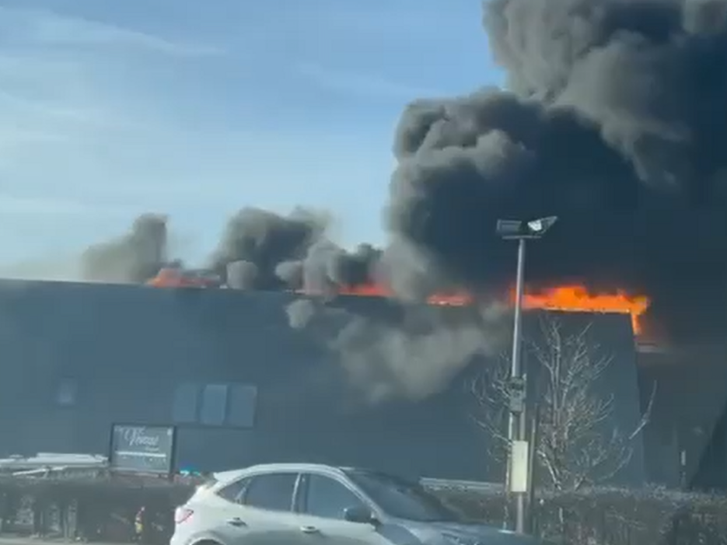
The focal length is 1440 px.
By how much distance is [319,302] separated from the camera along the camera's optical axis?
33.9 m

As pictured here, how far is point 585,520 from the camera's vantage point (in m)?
19.1

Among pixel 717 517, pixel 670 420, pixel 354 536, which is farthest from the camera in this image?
pixel 670 420

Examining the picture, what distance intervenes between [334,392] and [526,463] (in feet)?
53.3

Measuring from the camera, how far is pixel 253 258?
1566 inches

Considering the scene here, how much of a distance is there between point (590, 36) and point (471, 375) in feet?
28.9

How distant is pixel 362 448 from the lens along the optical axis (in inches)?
1254

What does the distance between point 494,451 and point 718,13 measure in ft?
38.3

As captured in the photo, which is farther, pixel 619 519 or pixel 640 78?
pixel 640 78

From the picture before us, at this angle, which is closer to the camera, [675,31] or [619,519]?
[619,519]

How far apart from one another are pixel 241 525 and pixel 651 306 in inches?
888

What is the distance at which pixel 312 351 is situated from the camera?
3333 centimetres

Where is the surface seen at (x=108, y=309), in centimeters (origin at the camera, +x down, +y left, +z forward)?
(89, 605, 3429)

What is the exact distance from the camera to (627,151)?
3190 centimetres

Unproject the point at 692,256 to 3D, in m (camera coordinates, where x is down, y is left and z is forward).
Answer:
(-0.35, -7.50, 32.57)

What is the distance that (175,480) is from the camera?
78.4 ft

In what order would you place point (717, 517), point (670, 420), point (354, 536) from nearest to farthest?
point (354, 536)
point (717, 517)
point (670, 420)

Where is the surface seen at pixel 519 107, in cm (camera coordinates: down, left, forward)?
(-373, -354, 3244)

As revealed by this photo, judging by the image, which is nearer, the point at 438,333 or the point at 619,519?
the point at 619,519

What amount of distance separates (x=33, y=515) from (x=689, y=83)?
1818cm

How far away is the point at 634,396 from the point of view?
99.6ft

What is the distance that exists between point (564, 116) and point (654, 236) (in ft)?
11.2

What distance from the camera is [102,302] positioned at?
113ft
